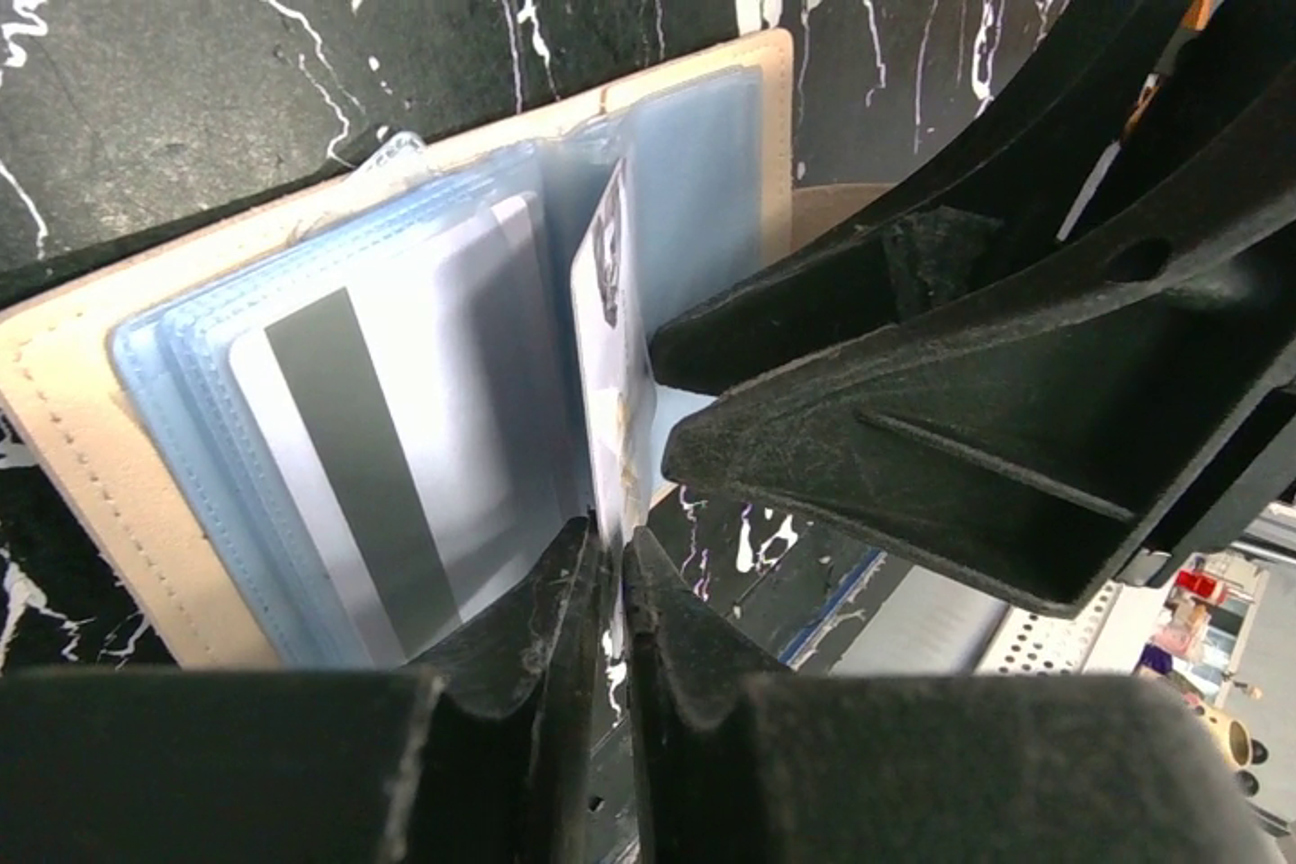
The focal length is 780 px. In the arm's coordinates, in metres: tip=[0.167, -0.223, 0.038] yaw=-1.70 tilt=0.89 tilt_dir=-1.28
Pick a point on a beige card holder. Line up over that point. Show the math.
Beige card holder: pixel (36, 350)
Where the gripper would land: (549, 499)
Gap right in the picture ≈ -0.072 m
Gap up in the picture ≈ 0.058 m
Picture right, in the arm's axes = (cos(yaw), sin(yaw)) = (cos(-1.70), sin(-1.70)) = (-0.129, -0.992)
Picture up, in the arm's axes = (-sin(yaw), cos(yaw)) = (0.992, -0.129)
Move = gap right × picture right + gap up × picture up = -0.072 × (-0.129, -0.992) + 0.058 × (0.992, -0.129) = (0.067, 0.064) m
Goal = tip + move = (0.167, -0.223) + (0.067, 0.064) = (0.234, -0.159) m
Length of the move = √(0.067² + 0.064²) = 0.093 m
Lined up to begin with (within 0.02 m)? 0.093 ≥ 0.02, so no
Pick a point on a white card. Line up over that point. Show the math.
White card: pixel (603, 274)
Where the gripper would land: (549, 499)
Gap right in the picture ≈ 0.008 m
Gap up in the picture ≈ 0.047 m
Picture right, in the arm's axes = (cos(yaw), sin(yaw)) = (cos(-1.70), sin(-1.70)) = (-0.129, -0.992)
Picture up, in the arm's axes = (-sin(yaw), cos(yaw)) = (0.992, -0.129)
Move = gap right × picture right + gap up × picture up = 0.008 × (-0.129, -0.992) + 0.047 × (0.992, -0.129) = (0.046, -0.014) m
Goal = tip + move = (0.167, -0.223) + (0.046, -0.014) = (0.213, -0.237) m
Length of the move = √(0.046² + (-0.014)²) = 0.048 m
Lined up to begin with (within 0.02 m)? 0.048 ≥ 0.02, so no
